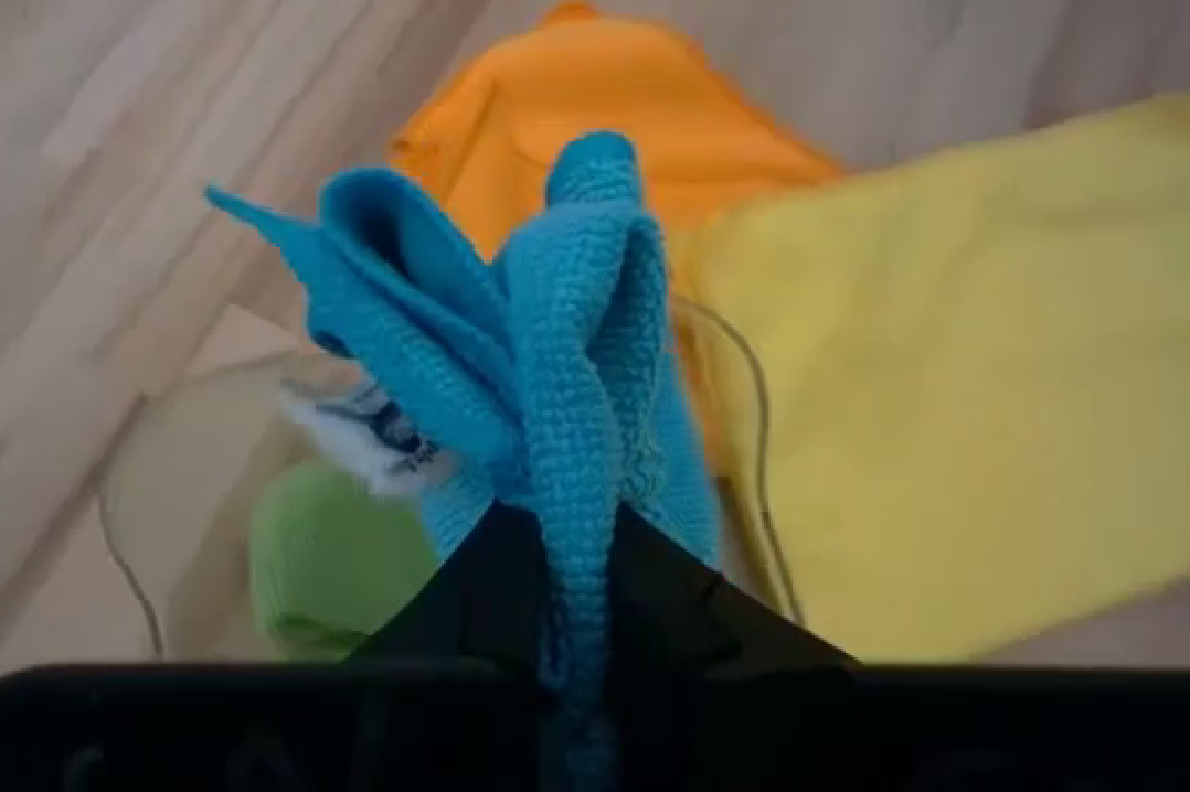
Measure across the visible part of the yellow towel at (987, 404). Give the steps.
Real size ~ 19.6 cm
Endpoints: (926, 159), (1043, 628)
Size in the image = sqrt((1043 - 926)**2 + (628 - 159)**2) = 483 px
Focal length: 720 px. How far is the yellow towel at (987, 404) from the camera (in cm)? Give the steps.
Depth = focal length * real size / size in the image = 720 * 19.6 / 483 = 29.2 cm
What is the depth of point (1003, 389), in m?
0.284
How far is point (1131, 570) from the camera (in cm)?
26.7
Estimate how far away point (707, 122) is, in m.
0.310
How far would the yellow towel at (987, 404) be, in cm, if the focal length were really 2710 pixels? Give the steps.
Depth = focal length * real size / size in the image = 2710 * 19.6 / 483 = 110.0 cm
